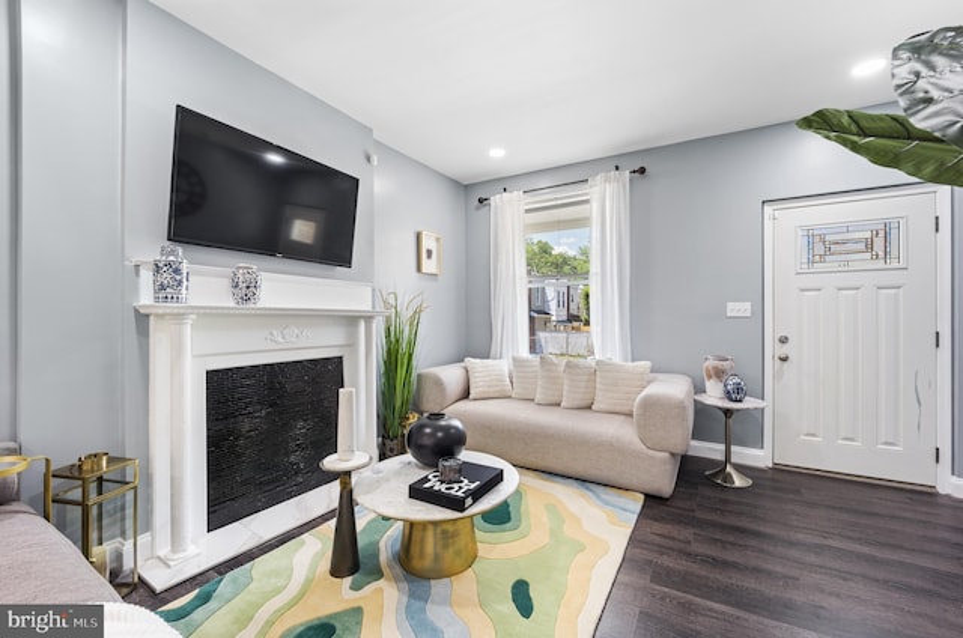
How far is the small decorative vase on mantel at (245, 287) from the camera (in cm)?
212.5
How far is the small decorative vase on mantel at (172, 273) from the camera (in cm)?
184.6
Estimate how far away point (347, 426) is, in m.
1.769
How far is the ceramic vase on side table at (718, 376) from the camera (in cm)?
294.1
